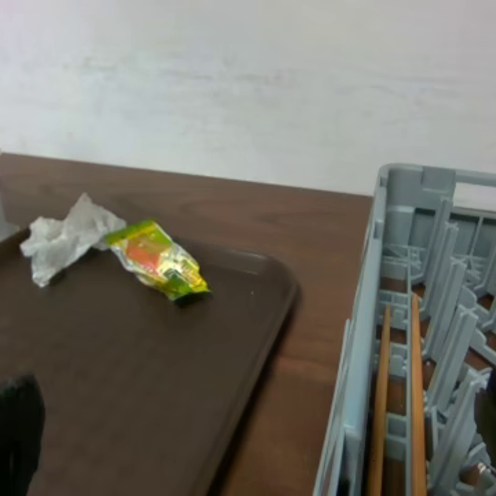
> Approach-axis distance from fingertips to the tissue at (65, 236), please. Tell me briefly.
Roughly 12.9 inches.
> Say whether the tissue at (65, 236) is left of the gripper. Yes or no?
yes
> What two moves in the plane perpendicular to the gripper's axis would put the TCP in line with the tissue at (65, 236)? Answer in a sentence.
Move the gripper 7.3 inches to the left and 4.0 inches down.
